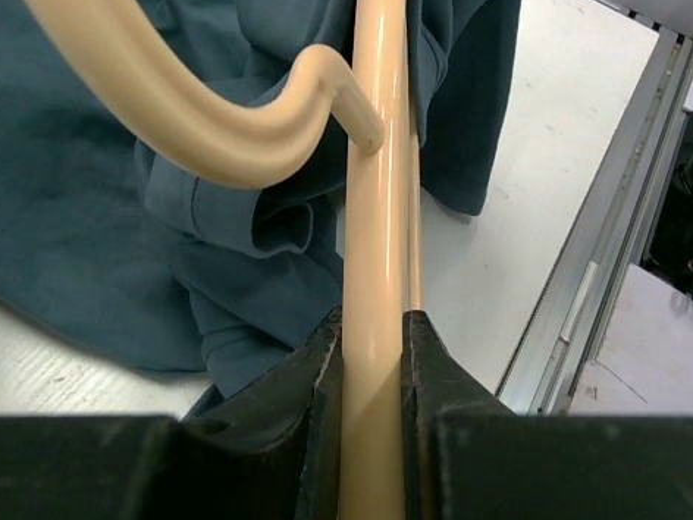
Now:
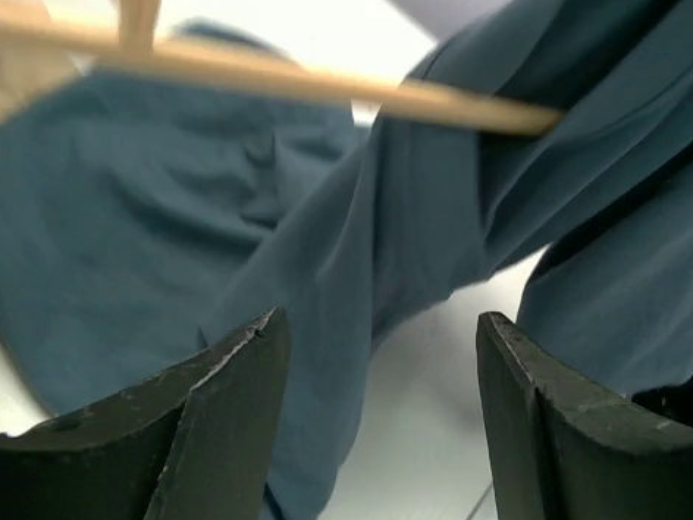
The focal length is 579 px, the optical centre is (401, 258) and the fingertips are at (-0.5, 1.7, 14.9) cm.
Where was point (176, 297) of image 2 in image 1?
[143, 201]
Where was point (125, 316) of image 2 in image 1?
[106, 239]
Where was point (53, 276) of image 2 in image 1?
[17, 221]
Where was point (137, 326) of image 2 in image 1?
[127, 241]
